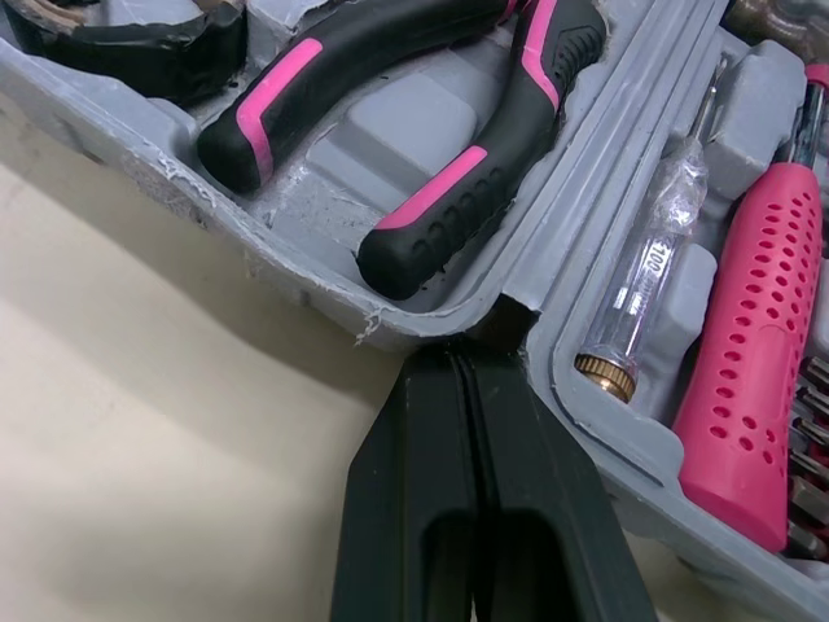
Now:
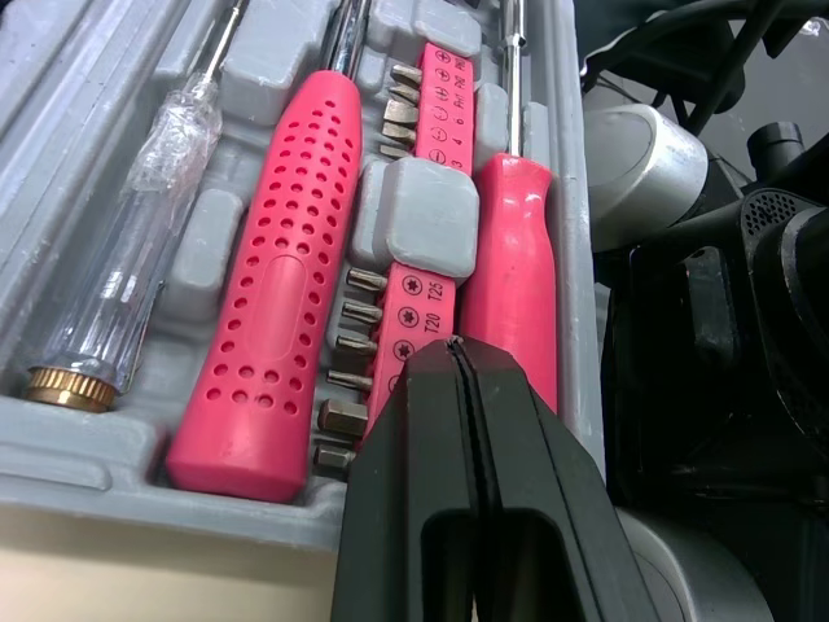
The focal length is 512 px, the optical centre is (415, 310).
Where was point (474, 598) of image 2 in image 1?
on the gripper
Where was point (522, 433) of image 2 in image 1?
on the gripper
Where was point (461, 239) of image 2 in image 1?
out of view
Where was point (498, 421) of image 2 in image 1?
on the gripper
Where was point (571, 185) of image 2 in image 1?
out of view
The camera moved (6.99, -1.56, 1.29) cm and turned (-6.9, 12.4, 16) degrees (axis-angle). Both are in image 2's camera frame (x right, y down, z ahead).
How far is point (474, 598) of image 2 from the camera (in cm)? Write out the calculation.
Match in image 1: it moves with the camera, so can't triangulate
Depth ≈ 6.2 cm
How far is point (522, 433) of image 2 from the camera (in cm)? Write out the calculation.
Match in image 1: it moves with the camera, so can't triangulate
Depth ≈ 6.5 cm
